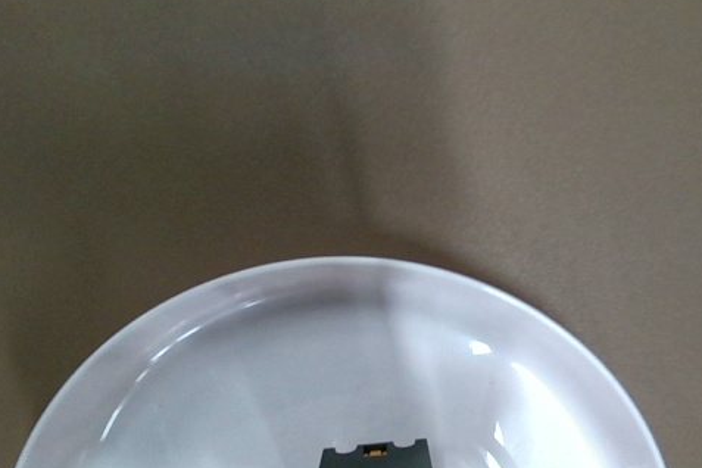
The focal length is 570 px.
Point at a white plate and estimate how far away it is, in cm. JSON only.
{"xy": [174, 452], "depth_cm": 15.9}
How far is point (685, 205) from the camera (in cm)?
16.2
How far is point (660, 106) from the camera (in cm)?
15.7
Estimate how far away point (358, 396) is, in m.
0.16
